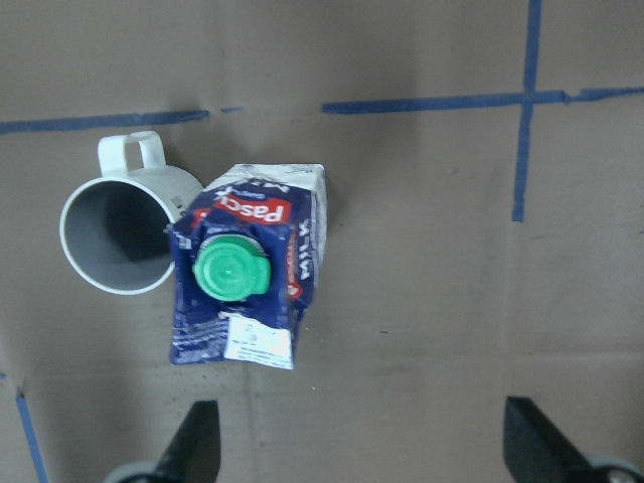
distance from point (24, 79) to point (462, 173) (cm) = 36.5
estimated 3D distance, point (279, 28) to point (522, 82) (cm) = 19.5
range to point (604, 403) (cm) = 45.6
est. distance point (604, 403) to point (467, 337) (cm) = 15.8
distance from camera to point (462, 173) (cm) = 39.1
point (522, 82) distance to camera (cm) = 36.8
